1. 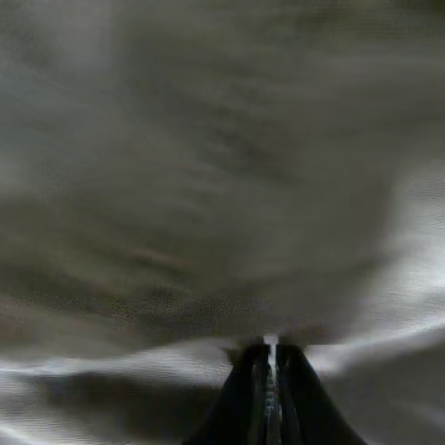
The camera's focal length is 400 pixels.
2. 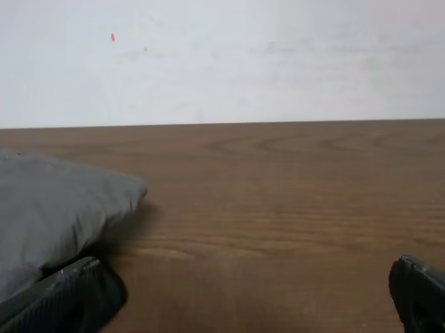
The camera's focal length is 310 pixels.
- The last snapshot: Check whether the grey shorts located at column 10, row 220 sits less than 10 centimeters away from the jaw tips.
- no
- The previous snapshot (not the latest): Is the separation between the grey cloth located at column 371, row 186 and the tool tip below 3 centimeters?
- no
